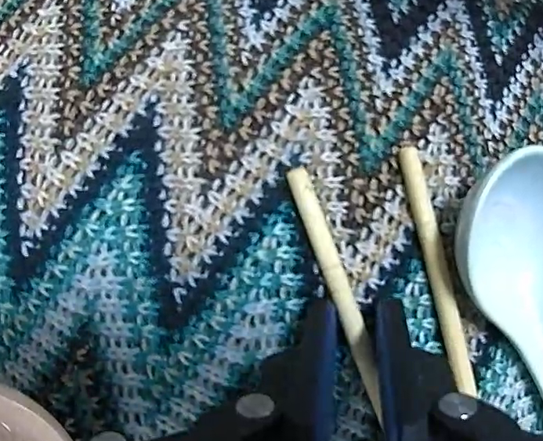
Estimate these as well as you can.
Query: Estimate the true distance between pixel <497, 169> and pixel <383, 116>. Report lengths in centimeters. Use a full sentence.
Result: The distance from pixel <497, 169> to pixel <383, 116> is 3.9 centimeters.
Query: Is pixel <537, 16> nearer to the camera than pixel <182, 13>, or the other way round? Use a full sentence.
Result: Depth-wise, of pixel <182, 13> and pixel <537, 16>, the nearer is pixel <182, 13>.
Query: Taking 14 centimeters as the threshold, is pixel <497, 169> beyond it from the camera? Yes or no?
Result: No
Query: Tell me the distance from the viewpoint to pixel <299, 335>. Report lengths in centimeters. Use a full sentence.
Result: Measured from the camera, pixel <299, 335> is 12.2 centimeters away.
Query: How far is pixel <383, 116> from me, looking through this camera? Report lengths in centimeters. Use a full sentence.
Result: Looking through the camera, pixel <383, 116> is about 13.5 centimeters away.
